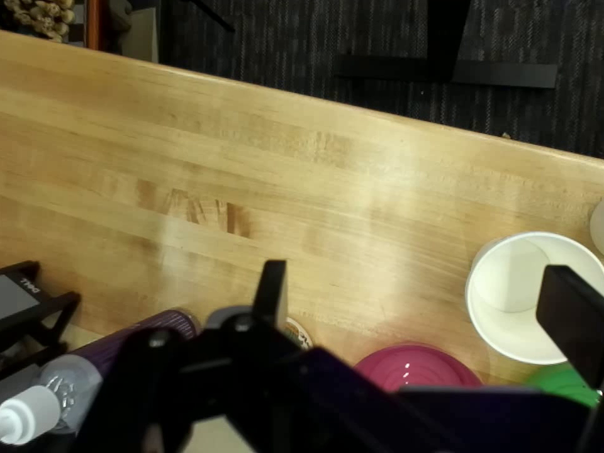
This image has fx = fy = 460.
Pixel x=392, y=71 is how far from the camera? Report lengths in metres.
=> 1.127m
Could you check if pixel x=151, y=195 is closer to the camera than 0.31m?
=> No
